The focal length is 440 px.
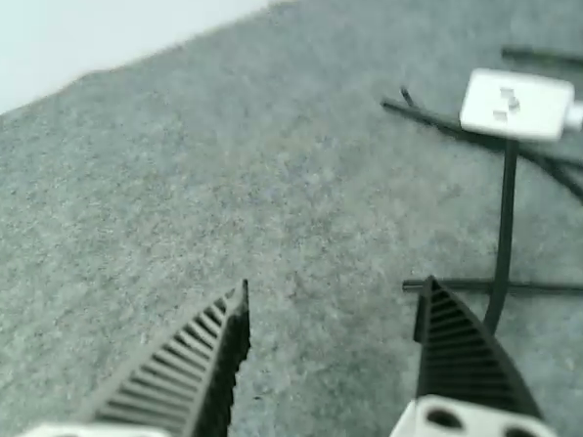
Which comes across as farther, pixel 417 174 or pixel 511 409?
pixel 417 174

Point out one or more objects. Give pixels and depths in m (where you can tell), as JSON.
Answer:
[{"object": "rounded socket", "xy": [516, 104], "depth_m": 0.227}, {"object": "black cable", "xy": [503, 224]}]

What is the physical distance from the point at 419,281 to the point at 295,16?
280 mm

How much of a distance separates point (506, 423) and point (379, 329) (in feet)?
0.404

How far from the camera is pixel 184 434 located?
0.076 m

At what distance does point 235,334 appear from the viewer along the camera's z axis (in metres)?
0.107

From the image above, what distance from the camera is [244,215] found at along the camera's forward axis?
25.7 centimetres

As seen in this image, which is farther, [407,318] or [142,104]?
[142,104]

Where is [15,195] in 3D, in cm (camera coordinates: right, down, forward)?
(-20.6, -1.8, 33.2)

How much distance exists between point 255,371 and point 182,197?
0.416ft

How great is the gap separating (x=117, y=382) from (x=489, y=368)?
72mm

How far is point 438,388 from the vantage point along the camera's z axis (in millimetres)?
83

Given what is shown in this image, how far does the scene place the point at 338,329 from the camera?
19.9 centimetres

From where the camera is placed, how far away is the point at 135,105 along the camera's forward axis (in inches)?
14.33

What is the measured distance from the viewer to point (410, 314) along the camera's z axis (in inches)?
7.68

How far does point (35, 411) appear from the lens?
0.216m

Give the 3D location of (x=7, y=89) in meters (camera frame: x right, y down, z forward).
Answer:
(-0.259, -0.118, 0.404)

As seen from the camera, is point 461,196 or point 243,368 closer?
point 243,368
